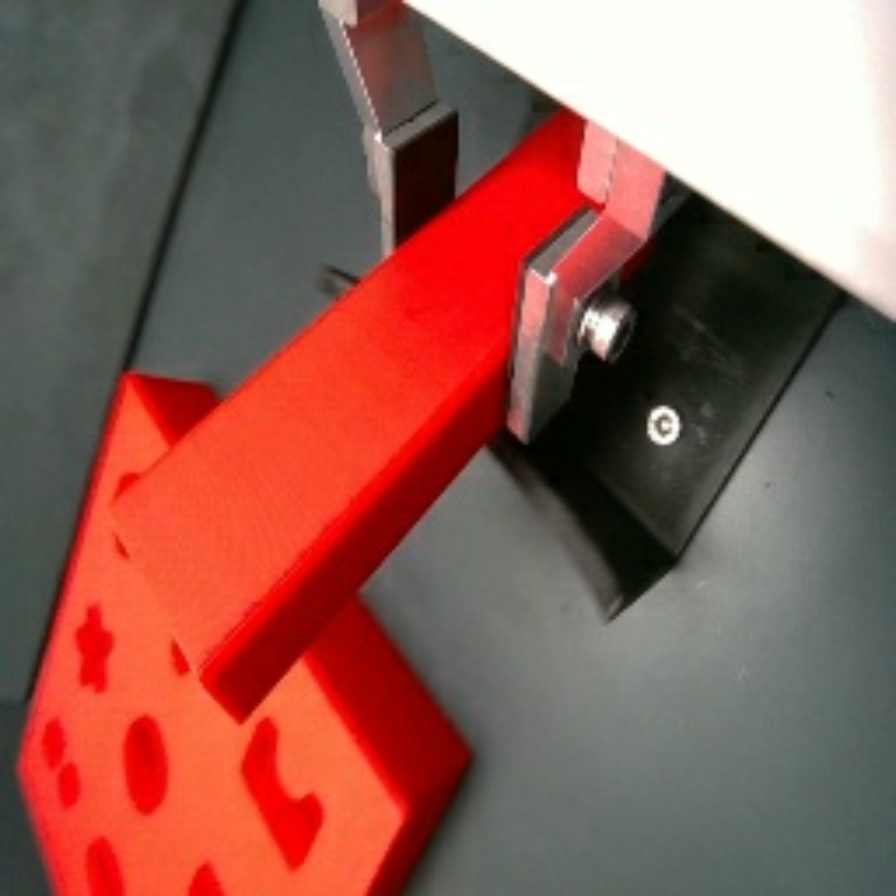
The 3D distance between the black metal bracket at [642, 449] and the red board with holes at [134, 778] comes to 0.28 meters.
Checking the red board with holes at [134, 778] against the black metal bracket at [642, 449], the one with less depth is the black metal bracket.
